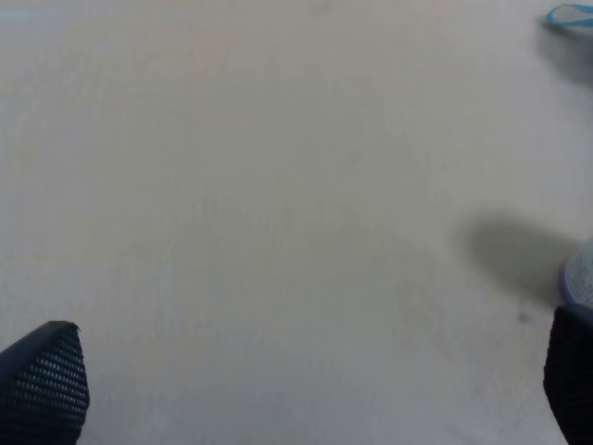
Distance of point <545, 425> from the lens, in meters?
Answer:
0.361m
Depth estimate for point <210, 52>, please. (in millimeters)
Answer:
528mm
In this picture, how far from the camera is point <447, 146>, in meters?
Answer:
0.482m
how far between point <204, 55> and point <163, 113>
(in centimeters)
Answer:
8.0cm
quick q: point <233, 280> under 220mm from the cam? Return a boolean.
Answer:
false
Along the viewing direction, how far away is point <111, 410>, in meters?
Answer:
0.351m
